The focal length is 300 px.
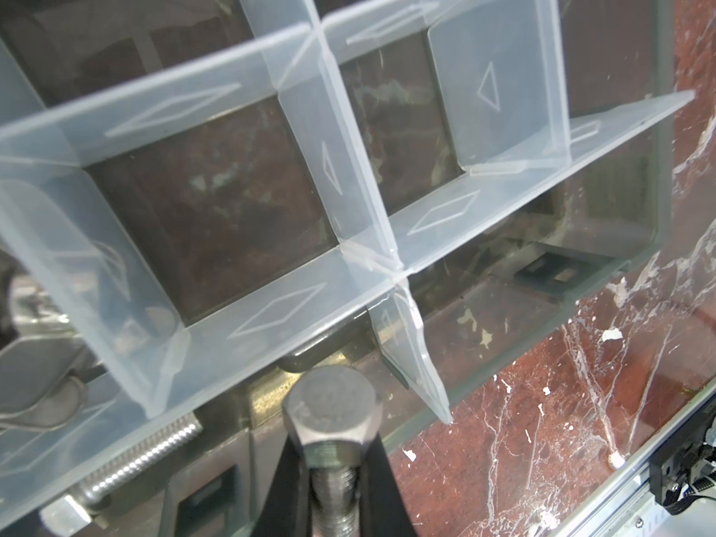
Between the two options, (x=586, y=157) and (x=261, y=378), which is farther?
(x=261, y=378)

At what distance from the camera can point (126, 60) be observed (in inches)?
3.79

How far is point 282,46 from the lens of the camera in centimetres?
7.1

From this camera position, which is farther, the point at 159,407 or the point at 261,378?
the point at 261,378

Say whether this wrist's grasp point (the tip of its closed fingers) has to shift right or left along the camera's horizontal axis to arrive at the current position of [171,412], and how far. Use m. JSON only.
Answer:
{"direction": "left", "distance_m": 0.042}

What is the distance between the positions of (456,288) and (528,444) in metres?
0.153

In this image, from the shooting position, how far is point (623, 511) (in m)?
0.324

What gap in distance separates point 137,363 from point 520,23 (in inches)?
6.23

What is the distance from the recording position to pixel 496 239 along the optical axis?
17.8 cm

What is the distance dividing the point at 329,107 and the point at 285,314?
58 mm

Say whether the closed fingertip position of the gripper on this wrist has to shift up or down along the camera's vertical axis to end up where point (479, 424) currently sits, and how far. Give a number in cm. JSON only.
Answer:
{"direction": "down", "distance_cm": 5.0}

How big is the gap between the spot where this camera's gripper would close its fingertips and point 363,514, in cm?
3.0

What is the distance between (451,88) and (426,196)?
0.046m

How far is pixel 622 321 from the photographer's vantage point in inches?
9.96

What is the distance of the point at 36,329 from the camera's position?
0.074 metres

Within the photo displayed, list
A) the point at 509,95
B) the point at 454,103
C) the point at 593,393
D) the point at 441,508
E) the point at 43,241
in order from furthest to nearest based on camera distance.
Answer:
the point at 593,393, the point at 441,508, the point at 454,103, the point at 509,95, the point at 43,241

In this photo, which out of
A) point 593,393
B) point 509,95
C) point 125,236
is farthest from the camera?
point 593,393

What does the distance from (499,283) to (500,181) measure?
6.3 centimetres

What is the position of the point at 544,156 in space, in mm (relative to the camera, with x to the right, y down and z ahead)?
(73, -41, 121)

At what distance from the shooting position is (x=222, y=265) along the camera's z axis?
0.120m

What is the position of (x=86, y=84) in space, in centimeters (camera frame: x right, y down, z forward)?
(-8.8, -5.6, 9.4)

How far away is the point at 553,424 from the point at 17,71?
1.142ft

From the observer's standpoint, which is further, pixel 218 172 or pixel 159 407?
pixel 218 172

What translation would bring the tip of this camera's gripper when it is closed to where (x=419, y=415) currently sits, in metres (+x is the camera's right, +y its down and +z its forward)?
(0.030, 0.005, 0.030)

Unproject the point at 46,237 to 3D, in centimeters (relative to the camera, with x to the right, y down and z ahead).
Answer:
(-6.8, -0.6, 6.3)

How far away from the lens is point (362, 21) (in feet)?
0.263

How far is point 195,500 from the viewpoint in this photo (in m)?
0.117
